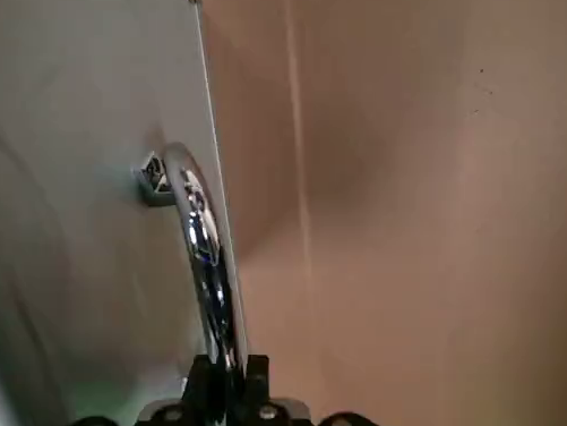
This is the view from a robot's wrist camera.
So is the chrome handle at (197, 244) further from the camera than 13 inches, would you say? no
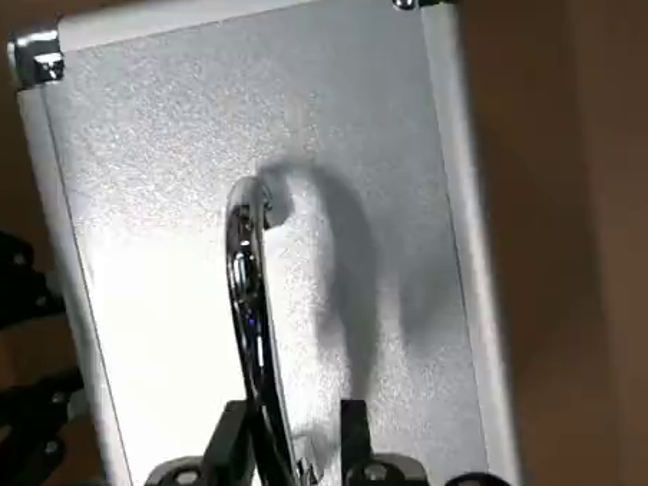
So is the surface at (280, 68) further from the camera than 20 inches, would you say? no
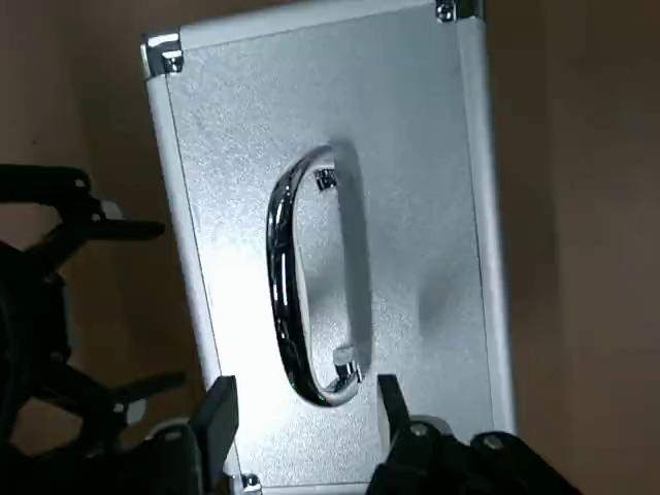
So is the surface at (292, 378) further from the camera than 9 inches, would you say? no
